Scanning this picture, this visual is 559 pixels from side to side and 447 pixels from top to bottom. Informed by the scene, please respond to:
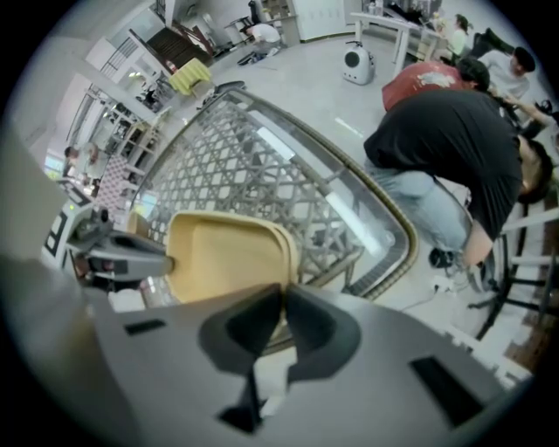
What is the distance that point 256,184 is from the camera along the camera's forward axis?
0.214 metres

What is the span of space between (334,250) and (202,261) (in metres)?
0.175

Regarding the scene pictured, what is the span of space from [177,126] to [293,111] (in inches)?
87.25

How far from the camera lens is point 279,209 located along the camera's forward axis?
0.197 meters

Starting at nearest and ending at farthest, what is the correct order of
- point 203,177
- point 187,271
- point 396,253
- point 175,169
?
1. point 396,253
2. point 187,271
3. point 203,177
4. point 175,169

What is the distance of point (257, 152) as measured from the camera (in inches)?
8.87

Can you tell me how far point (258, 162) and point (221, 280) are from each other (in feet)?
0.641

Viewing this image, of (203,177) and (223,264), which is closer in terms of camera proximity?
(223,264)

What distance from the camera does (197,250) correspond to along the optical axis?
0.155m

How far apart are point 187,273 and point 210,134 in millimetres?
328

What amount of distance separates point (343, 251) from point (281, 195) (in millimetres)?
119

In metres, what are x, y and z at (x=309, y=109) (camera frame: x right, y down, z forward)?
(0.234, -1.004, 0.979)

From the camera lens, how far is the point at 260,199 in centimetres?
20.8

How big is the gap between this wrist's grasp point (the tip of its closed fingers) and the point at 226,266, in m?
0.073

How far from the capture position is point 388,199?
140 millimetres

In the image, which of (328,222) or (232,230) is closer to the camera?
(232,230)

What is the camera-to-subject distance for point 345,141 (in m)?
0.832

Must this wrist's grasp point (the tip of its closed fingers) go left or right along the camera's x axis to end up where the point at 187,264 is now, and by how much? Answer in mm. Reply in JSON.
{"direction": "left", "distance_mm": 133}

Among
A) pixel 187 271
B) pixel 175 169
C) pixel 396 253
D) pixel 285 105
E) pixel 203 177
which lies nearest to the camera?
pixel 396 253

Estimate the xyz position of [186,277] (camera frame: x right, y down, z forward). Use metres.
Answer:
(-0.142, 0.084, 0.156)

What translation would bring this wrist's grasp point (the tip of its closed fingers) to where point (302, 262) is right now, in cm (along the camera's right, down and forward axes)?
(3.2, 0.6, 6.6)

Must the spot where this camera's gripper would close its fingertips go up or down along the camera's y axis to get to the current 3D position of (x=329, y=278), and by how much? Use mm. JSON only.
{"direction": "down", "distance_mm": 24}

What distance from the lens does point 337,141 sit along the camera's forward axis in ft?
2.782

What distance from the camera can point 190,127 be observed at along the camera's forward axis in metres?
0.318

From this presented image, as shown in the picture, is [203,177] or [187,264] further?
[203,177]

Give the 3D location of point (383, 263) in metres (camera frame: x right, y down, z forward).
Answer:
(0.126, 0.056, 0.139)
